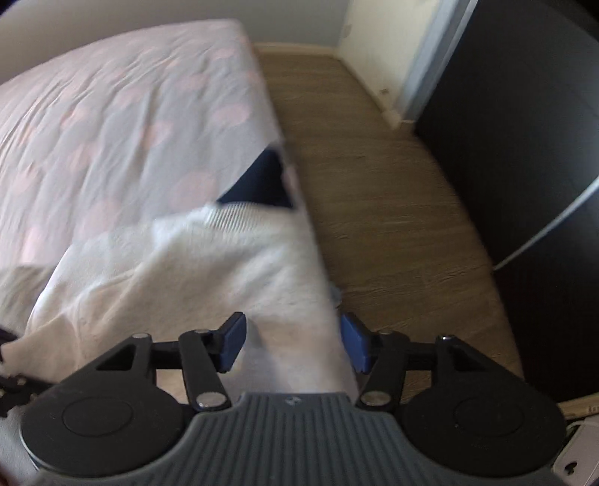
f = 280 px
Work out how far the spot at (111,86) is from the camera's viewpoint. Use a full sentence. In this image, the depth of the spot at (111,86) is roughly 53.1 cm.
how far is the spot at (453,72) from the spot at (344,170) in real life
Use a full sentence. distance from the spot at (344,170) to the spot at (453,72) is roughly 68.7 cm
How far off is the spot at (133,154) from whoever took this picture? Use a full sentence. The spot at (133,154) sits 42.2 cm from the camera.
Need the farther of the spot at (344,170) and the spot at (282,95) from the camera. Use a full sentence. Of the spot at (344,170) and the spot at (282,95), the camera is farther from the spot at (282,95).
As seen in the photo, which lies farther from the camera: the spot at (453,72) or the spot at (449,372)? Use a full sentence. Of the spot at (453,72) and the spot at (449,372), the one farther from the camera is the spot at (453,72).
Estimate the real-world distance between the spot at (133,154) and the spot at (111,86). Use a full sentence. Between the spot at (133,154) and the spot at (111,86), the distance is 35.2 cm.
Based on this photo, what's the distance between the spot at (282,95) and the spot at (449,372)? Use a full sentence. The segment joining the spot at (282,95) and the spot at (449,372) has a length of 157.0 cm.
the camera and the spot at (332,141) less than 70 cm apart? No.
